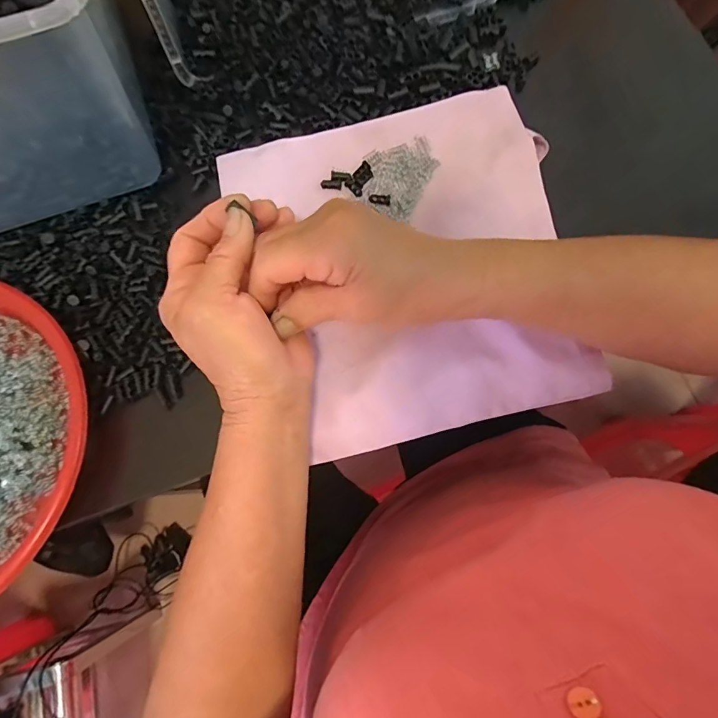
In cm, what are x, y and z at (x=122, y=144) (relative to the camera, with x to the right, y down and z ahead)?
(-16.8, -15.2, 30.8)

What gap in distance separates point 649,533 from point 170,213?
385 millimetres

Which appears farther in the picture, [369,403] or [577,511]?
[369,403]

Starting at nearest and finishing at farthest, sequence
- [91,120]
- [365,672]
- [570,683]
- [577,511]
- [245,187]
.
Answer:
[570,683]
[365,672]
[577,511]
[91,120]
[245,187]

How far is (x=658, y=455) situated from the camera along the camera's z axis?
1.015 meters

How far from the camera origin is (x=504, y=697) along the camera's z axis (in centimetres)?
18.4

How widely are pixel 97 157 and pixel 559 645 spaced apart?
0.406 metres

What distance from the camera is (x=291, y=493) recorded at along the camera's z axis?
26.7 centimetres

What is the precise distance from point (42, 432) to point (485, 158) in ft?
1.255

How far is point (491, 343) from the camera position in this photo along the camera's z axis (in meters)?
0.312

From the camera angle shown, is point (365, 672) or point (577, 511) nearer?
point (365, 672)

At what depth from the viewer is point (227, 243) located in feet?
0.816

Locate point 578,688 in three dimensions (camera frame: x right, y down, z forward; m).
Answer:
(0.091, 0.137, 0.180)

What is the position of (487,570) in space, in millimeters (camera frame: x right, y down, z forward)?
(72, 118, 243)

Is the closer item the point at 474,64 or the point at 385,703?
the point at 385,703

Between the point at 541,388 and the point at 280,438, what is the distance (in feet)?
0.617

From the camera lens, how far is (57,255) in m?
0.337

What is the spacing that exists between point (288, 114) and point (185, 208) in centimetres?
11.9

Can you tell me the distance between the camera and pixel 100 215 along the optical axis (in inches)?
13.81

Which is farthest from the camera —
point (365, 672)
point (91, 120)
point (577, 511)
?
point (91, 120)

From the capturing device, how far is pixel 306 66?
14.26 inches

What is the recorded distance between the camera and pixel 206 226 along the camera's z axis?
0.267m

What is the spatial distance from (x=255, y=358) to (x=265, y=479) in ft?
0.233
